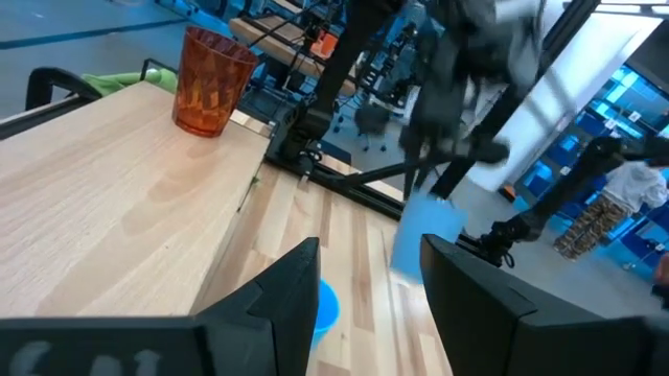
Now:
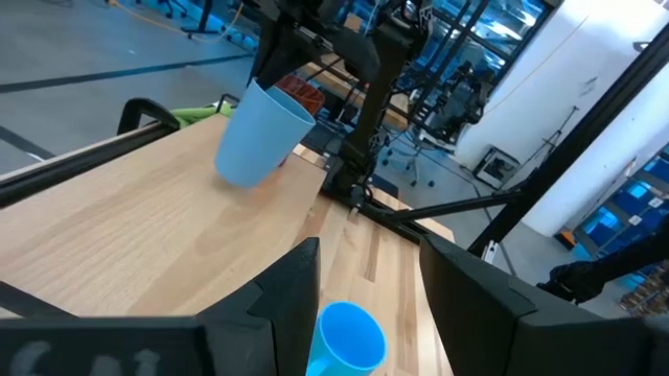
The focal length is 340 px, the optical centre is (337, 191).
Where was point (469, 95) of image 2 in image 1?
[415, 57]
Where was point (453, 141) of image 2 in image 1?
[401, 104]
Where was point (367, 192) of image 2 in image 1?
[315, 159]
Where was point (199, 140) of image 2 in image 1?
[121, 110]
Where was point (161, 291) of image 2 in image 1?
[83, 277]
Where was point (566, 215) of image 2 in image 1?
[507, 170]
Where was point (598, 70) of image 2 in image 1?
hidden
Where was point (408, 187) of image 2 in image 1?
[360, 153]
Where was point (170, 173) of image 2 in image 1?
[88, 149]
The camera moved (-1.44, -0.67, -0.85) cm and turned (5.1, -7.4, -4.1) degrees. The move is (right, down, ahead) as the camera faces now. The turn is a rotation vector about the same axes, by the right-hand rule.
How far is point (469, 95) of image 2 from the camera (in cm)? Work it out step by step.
Same point in image 1: (415, 57)
Lens distortion: small
With the camera's turn undone = (415, 57) rotated by (-5.1, 7.4, 4.1) degrees = (468, 94)
Shift in x = 468 - 469 = -1 px, too small to triangulate
Estimated depth ≈ 216.2 cm
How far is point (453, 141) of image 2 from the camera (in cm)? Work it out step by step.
Same point in image 1: (401, 104)
Lens distortion: small
With the camera's turn undone = (401, 104) rotated by (-5.1, 7.4, 4.1) degrees = (451, 140)
Shift in x = 451 - 453 = -2 px, too small to triangulate
Estimated depth ≈ 234.7 cm
